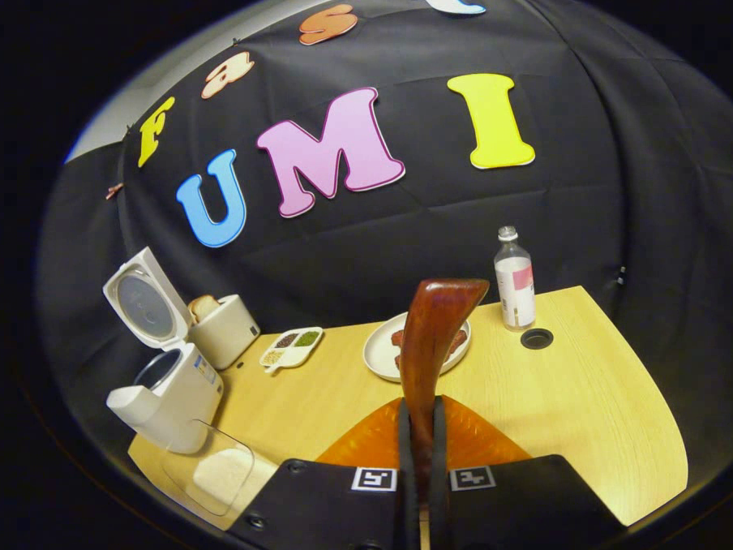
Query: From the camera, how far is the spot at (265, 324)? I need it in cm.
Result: about 89.1 cm
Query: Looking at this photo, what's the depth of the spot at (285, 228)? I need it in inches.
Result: about 27.3 in
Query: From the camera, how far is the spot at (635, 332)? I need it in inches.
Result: about 16.7 in
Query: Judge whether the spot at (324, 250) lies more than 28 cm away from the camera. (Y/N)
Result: Y
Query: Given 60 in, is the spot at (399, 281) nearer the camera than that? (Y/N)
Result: Y
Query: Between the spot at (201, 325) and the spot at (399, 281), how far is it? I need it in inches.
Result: about 22.4 in
